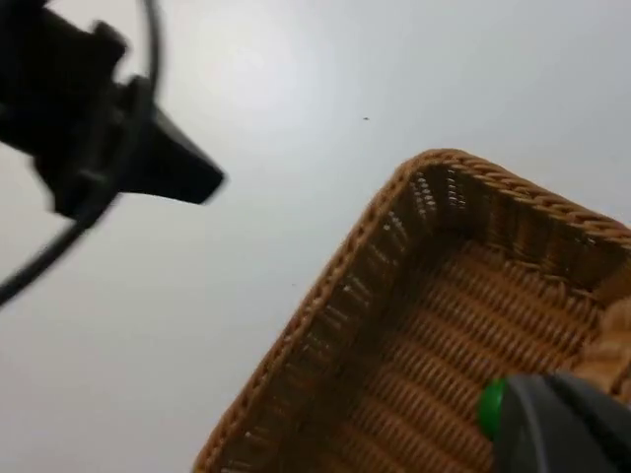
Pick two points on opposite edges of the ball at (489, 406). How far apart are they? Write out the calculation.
Physical span ≈ 3.7 cm
Edges: (486, 436), (493, 379)
Apparent span = √((493 - 486)² + (436 - 379)²) = 57 px
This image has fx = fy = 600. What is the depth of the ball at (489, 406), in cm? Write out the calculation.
Depth = focal length × physical span / apparent span = 600 × 3.7 / 57 = 38.9 cm
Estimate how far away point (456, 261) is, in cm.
44.6
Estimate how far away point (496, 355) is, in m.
0.419
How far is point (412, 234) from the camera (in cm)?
45.3
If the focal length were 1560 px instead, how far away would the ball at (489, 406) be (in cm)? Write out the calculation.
Depth = focal length × physical span / apparent span = 1560 × 3.7 / 57 = 101.3 cm
